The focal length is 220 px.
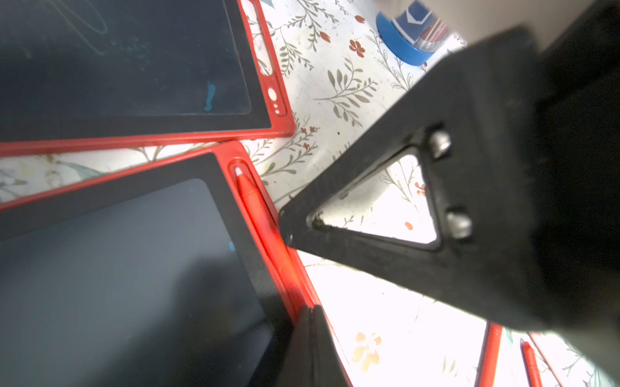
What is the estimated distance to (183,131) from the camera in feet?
0.339

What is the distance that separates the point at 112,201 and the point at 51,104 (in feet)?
0.140

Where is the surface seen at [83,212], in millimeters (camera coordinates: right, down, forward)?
(-85, 7, 82)

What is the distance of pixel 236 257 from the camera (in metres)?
0.099

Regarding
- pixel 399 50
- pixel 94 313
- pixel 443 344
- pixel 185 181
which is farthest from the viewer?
pixel 399 50

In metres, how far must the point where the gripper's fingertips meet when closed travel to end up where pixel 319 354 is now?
0.029

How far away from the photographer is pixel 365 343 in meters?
0.112

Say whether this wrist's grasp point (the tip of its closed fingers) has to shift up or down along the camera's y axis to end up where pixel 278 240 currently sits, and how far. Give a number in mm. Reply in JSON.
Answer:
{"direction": "up", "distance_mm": 29}

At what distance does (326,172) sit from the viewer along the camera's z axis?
0.071 metres

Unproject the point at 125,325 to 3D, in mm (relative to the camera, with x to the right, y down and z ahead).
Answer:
(-66, 44, 77)

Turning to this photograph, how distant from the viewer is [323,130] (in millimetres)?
143

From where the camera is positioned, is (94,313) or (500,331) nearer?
(94,313)

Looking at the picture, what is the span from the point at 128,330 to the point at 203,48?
0.423 ft

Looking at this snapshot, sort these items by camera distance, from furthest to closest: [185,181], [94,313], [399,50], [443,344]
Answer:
[399,50] > [443,344] > [185,181] > [94,313]

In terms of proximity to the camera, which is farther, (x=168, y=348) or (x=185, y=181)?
(x=185, y=181)

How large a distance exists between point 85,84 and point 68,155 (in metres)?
0.030

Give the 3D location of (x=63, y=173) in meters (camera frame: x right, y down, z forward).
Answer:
(-0.095, -0.007, 0.083)

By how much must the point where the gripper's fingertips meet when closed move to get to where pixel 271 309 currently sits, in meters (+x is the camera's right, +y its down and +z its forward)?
(-0.017, -0.001, 0.003)

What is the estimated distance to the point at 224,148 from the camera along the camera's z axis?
11.1 cm

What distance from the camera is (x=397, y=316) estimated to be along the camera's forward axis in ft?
0.406

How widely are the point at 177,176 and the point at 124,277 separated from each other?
1.63 inches

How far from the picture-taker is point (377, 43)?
0.663 feet

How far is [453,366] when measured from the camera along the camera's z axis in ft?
0.423

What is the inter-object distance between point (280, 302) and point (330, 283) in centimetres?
2.8

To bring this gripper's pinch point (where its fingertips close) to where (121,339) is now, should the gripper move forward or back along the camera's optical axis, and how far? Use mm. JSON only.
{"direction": "back", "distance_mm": 19}

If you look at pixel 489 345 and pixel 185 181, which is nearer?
pixel 185 181
